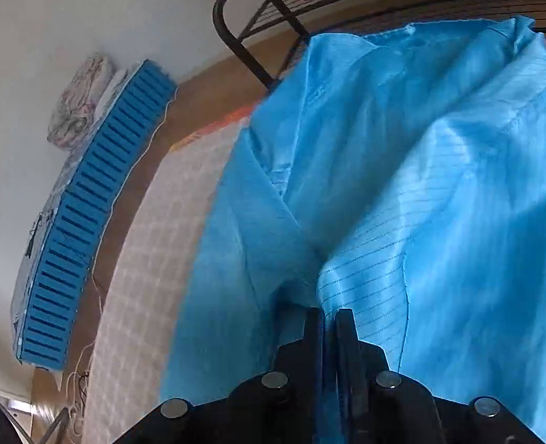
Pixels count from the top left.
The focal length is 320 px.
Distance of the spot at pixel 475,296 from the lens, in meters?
0.12 meters.

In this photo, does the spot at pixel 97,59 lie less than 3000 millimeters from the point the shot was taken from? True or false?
True.

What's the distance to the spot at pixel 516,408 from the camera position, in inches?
3 inches.

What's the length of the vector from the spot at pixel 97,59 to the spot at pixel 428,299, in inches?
84 inches.

